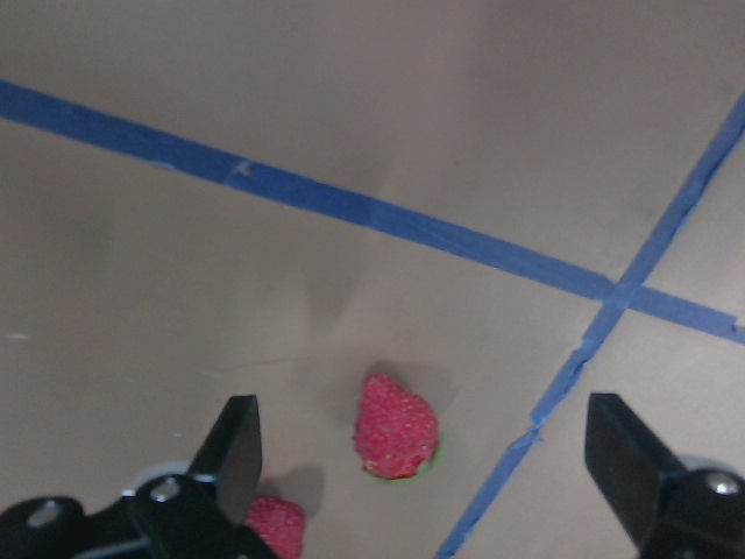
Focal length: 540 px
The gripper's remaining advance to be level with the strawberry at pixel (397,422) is 2.0 centimeters.
